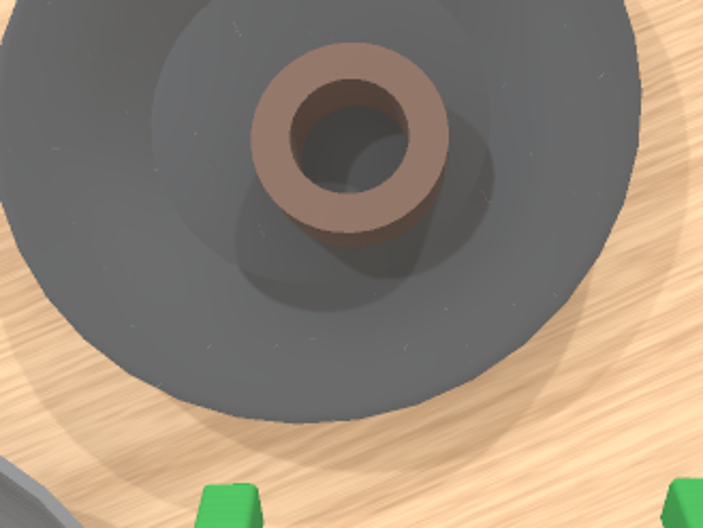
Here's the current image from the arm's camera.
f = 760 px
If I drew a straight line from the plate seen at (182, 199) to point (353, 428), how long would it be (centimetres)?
They're about 8.3 cm apart.
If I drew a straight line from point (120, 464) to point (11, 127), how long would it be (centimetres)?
They're about 9.9 cm apart.
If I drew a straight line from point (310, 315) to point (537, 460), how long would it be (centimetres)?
They're about 7.4 cm apart.
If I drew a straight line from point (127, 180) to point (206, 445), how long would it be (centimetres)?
They're about 7.9 cm apart.
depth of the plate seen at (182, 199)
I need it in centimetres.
It's about 22.6 cm away.
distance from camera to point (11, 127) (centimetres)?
21.8 cm, roughly.
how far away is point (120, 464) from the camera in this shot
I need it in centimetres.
The camera is 21.8 cm from point (120, 464).
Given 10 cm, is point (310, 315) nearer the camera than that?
no
